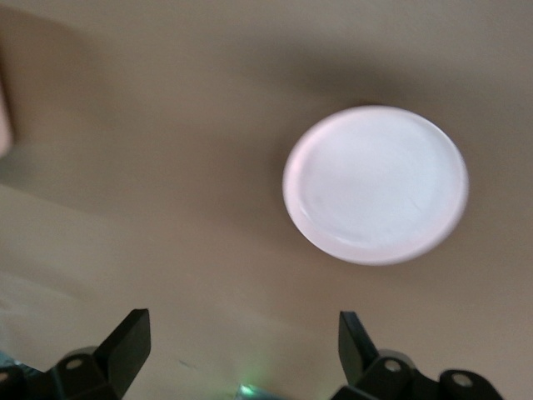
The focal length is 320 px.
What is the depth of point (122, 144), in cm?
41.3
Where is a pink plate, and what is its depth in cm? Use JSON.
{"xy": [375, 183], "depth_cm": 35.5}
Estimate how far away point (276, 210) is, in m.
0.406
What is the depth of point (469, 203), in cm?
34.3
